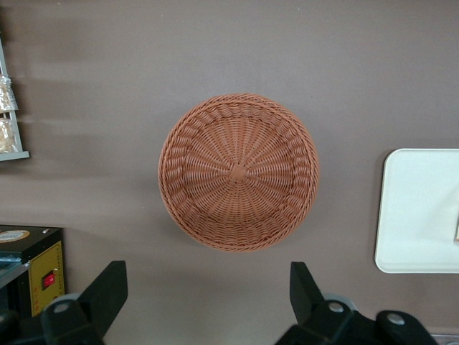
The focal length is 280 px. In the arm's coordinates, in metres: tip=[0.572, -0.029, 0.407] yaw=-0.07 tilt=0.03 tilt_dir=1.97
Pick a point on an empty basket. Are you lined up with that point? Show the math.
Empty basket: pixel (238, 171)
Going straight down, the gripper lands at: (226, 174)
Gap right in the picture ~ 0.024 m
Gap up in the picture ~ 0.007 m
Picture right, in the arm's axes = (cos(yaw), sin(yaw)) = (cos(-0.07), sin(-0.07)) = (0.998, -0.070)
Picture up, in the arm's axes = (-sin(yaw), cos(yaw)) = (0.070, 0.998)
Move = gap right * picture right + gap up * picture up = 0.024 * (0.998, -0.070) + 0.007 * (0.070, 0.998) = (0.024, 0.005) m
New position = tip + move = (0.572, -0.029) + (0.024, 0.005) = (0.596, -0.024) m
Length of the move = sqrt(0.024**2 + 0.005**2) = 0.025 m
Lined up (within 0.02 m)? 0.025 >= 0.02, so no
